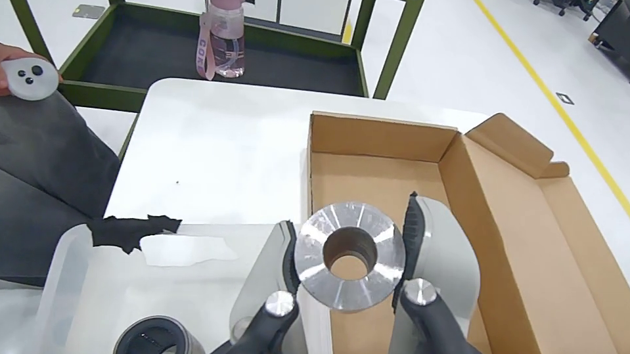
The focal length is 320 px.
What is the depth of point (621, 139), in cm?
204.5
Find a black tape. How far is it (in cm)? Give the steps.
Position in the image: (131, 229)
Edge pixels: (93, 235), (173, 234)
Span in pixels = √((173 - 93)² + (235 - 234)²) = 80 px
True span ≈ 5.9 cm
Depth = focal length · true span / span in pixels = 320 · 5.9 / 80 = 23.6 cm
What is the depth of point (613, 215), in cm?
154.4
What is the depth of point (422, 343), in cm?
8.1
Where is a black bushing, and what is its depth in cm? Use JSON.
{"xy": [157, 351], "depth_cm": 27.2}
